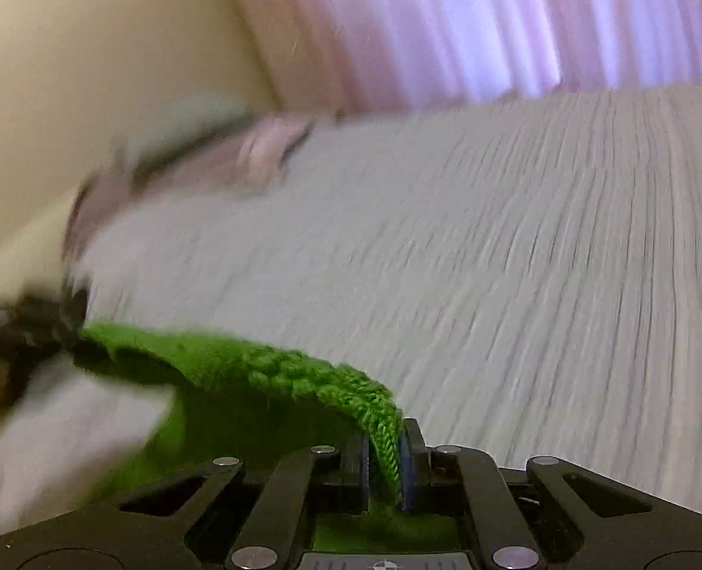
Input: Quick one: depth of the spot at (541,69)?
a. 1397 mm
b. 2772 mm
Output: a
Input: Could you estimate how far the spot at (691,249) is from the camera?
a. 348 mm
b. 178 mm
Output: a
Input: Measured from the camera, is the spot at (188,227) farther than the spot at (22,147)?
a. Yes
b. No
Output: b
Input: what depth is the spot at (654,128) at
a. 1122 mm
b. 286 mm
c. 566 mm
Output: c
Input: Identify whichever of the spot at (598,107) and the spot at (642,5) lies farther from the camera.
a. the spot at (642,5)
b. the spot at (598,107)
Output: a
